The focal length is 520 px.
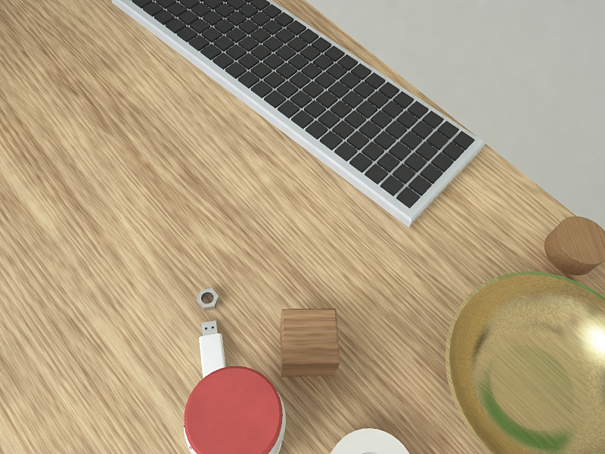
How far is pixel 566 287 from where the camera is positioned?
426 mm

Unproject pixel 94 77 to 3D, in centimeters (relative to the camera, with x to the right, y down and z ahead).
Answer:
(-22.1, -15.9, 55.5)

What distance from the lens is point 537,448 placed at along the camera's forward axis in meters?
0.39

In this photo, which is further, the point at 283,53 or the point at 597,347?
the point at 283,53

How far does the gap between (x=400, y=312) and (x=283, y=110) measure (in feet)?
0.76

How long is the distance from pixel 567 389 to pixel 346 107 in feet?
1.07

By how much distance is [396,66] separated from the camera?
187.7 cm

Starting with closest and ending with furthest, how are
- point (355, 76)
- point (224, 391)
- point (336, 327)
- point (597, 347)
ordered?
point (224, 391) < point (336, 327) < point (597, 347) < point (355, 76)

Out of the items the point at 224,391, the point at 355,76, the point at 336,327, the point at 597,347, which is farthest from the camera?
the point at 355,76

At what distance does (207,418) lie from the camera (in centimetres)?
30.3

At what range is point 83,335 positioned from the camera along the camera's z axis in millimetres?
420

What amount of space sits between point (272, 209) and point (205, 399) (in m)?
0.22

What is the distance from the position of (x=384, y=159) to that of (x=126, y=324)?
278 mm

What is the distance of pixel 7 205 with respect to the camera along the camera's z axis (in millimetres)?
473

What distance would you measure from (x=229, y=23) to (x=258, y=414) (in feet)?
1.45

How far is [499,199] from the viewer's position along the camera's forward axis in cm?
51.2

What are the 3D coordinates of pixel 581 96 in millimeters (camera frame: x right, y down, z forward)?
(995, -466, 1865)

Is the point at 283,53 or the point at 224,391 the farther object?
the point at 283,53

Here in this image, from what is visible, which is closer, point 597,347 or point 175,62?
point 597,347

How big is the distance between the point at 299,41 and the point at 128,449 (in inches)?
17.10

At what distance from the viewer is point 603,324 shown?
0.42 m

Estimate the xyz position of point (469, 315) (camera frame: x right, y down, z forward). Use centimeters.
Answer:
(13.4, 7.1, 42.0)

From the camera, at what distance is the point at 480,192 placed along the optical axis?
1.690 feet
